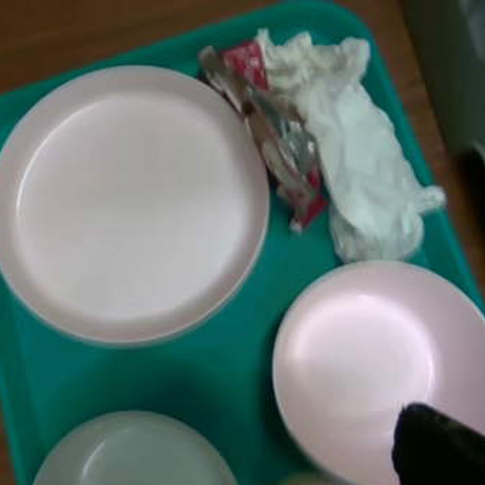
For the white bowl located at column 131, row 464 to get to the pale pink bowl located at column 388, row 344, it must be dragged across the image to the right.
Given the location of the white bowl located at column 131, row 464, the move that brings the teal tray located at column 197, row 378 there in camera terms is 4.1 cm to the left, 5.2 cm down and 0.7 cm back.
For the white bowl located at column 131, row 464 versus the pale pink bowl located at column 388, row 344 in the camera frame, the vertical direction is down.
